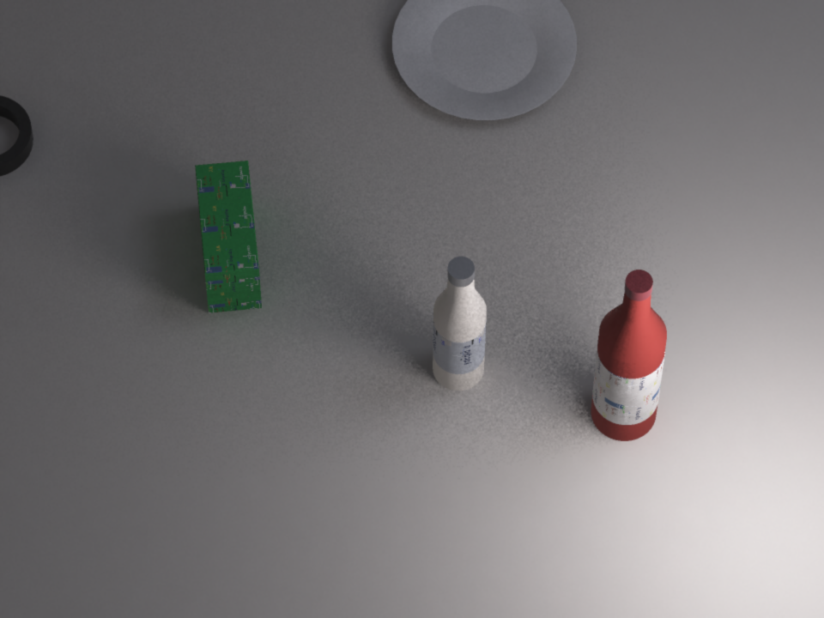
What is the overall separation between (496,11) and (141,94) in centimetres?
45.3

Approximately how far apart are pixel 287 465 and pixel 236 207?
31.2 centimetres

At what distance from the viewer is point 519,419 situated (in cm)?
393.4

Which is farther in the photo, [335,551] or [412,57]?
[412,57]

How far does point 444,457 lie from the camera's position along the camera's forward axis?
3.909 m

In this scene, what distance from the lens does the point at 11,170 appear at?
409.8cm

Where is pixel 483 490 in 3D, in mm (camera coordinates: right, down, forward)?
(82, 208, 3888)

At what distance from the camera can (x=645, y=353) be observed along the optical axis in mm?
3753

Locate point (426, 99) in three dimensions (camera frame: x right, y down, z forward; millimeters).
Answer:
(17, -256, 4134)

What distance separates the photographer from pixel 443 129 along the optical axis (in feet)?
13.560

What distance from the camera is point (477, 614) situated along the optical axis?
3811 mm

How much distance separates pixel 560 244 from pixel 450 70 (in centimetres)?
27.9

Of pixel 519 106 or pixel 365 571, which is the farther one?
pixel 519 106

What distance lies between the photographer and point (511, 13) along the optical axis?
13.824 feet

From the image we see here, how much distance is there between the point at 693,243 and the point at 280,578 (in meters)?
0.655

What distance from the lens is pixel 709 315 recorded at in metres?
4.004
